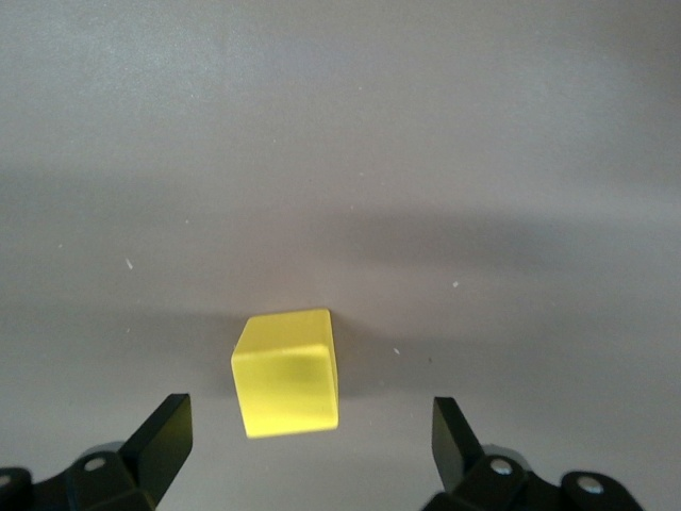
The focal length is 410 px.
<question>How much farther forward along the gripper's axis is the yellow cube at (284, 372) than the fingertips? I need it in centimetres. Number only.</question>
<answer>4</answer>
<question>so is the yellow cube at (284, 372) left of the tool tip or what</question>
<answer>Yes.</answer>
